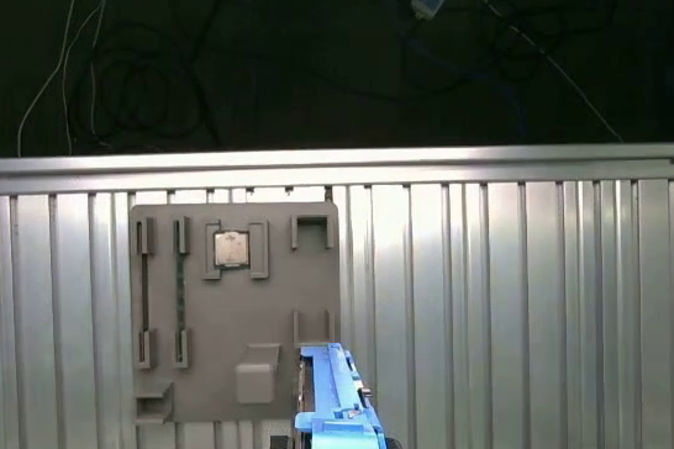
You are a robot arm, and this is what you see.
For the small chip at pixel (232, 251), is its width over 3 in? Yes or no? no
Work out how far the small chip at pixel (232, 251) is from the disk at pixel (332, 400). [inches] 12.9 in
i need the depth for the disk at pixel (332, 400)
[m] 0.166 m
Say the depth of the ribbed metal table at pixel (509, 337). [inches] 19.9 in
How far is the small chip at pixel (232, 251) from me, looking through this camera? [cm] 47.7 cm
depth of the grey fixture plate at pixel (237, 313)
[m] 0.487 m
